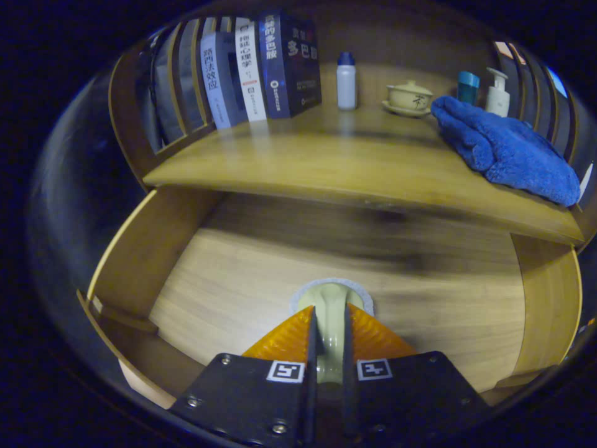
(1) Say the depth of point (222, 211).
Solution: 31.8 cm
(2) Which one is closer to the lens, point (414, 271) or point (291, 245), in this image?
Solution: point (414, 271)
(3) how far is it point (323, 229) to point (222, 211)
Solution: 17.0 cm
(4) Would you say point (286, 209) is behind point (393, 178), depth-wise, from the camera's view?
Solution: yes
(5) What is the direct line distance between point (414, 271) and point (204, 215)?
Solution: 30.6 cm
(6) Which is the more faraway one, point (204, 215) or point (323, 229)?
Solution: point (204, 215)
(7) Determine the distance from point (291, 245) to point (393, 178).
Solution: 15.6 cm
